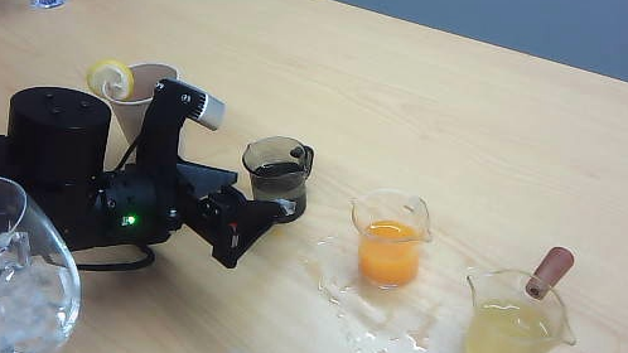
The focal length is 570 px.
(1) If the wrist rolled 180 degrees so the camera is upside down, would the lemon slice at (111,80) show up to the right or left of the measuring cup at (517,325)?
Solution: right
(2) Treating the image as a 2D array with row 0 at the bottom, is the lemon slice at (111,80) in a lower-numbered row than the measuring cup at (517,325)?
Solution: no
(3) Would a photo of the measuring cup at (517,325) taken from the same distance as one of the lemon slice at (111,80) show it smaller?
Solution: no
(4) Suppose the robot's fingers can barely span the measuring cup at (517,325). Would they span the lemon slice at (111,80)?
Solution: yes
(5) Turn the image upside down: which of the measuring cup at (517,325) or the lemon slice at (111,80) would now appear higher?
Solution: the measuring cup
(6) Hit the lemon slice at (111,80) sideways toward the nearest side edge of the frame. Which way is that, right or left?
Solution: left
